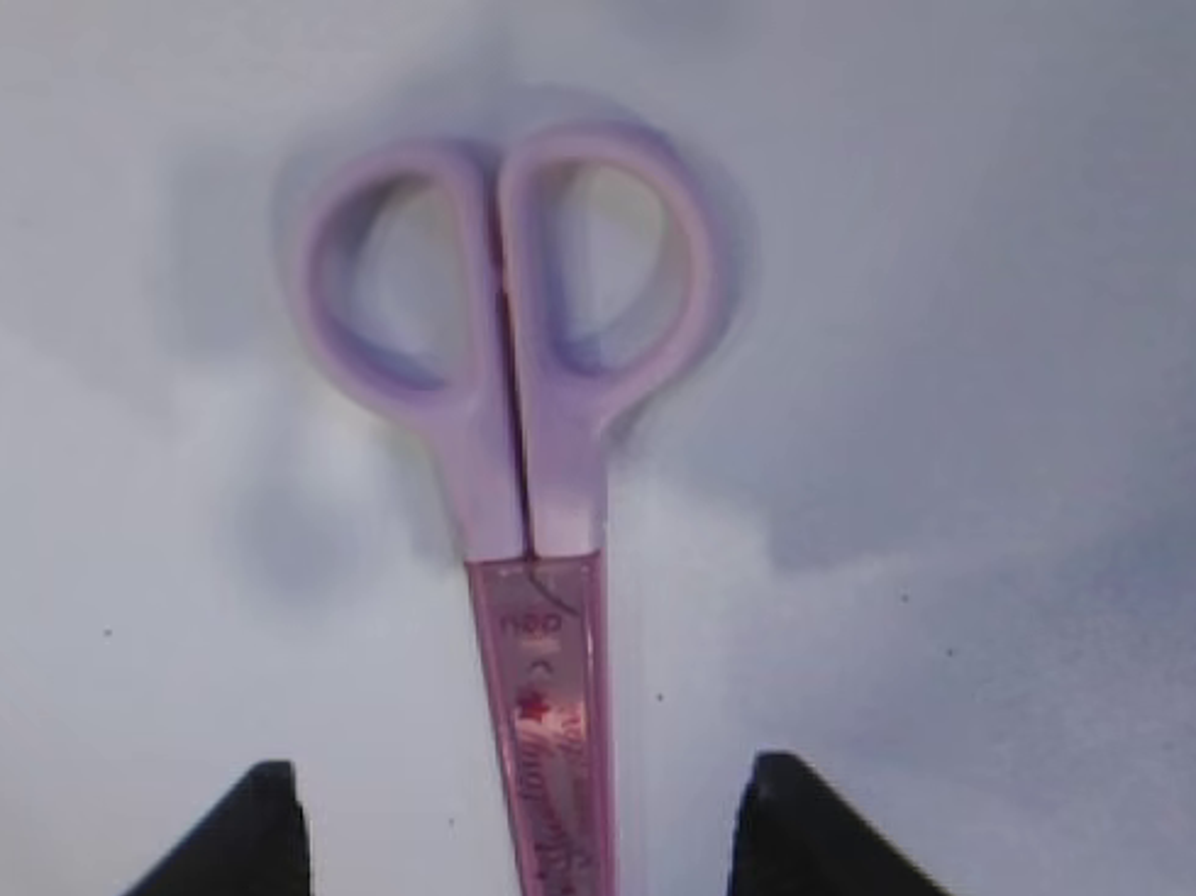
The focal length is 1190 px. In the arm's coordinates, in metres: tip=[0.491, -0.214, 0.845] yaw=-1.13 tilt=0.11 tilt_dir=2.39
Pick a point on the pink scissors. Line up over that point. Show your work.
Pink scissors: pixel (516, 513)
Spot straight below the gripper: (542, 579)
Offset right in the image ≈ -0.003 m
Offset up in the image ≈ 0.009 m
Image right, in the arm's axes = (cos(yaw), sin(yaw)) = (cos(-1.13), sin(-1.13)) = (0.427, -0.904)
Image up, in the arm's axes = (-sin(yaw), cos(yaw)) = (0.904, 0.427)
Move = offset right · image right + offset up · image up = -0.003 · (0.427, -0.904) + 0.009 · (0.904, 0.427) = (0.007, 0.007) m
Target = tip + move = (0.491, -0.214) + (0.007, 0.007) = (0.498, -0.207) m
Distance to move = √(0.007² + 0.007²) = 0.010 m
Lined up already (within 0.02 m)? 0.010 < 0.02, so yes
